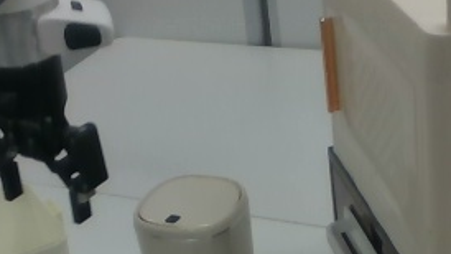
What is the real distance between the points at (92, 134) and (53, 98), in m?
0.05
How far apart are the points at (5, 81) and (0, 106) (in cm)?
2.7
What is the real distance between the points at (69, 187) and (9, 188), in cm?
9.7
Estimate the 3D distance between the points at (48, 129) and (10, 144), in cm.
5.3
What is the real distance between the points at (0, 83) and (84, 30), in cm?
8.9
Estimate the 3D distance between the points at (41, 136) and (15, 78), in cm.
6.8
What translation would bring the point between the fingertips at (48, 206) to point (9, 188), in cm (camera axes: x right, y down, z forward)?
-4.2, -1.9, 0.9
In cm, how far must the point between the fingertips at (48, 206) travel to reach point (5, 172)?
5.5
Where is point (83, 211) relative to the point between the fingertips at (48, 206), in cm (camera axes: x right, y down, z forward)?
4.0, 0.7, -3.8
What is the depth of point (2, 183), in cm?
100.6
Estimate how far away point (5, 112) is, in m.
0.91
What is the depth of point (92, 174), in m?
0.94
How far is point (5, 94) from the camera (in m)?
0.89
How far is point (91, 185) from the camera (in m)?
0.93
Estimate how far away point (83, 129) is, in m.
0.91
